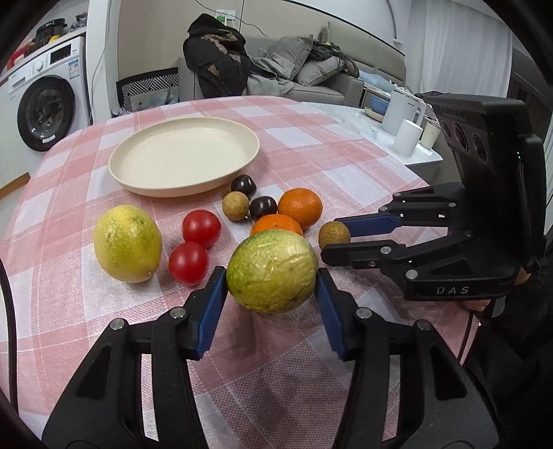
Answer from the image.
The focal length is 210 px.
* **the spot at pixel (162, 107)/the spot at pixel (394, 149) closer to camera:** the spot at pixel (162, 107)
* **green fruit (x, y):** (272, 270)
